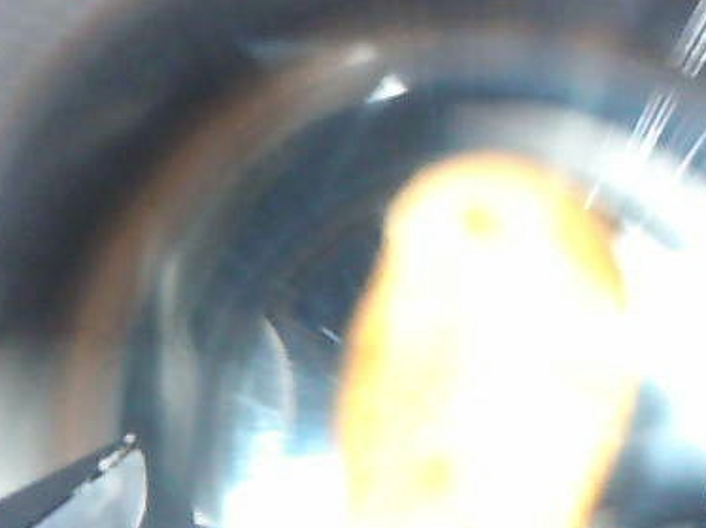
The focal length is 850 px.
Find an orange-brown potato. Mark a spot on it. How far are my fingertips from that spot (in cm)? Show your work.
Where the fingertips would meet: at (442, 460), depth ≈ 13.4 cm
Orange-brown potato: at (476, 415), depth ≈ 15.6 cm
Forward = object depth − fingertip depth = 15.6 − 13.4 = 2.2 cm
Right of the fingertips ≈ 0.6 cm
Down from the fingertips ≈ -0.4 cm
Total distance = √(forward² + right² + down²) = √(2.2² + 0.6² + (-0.4)²) = 2.3 cm
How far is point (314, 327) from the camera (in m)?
0.21
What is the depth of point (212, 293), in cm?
20.7
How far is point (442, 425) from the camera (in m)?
0.15
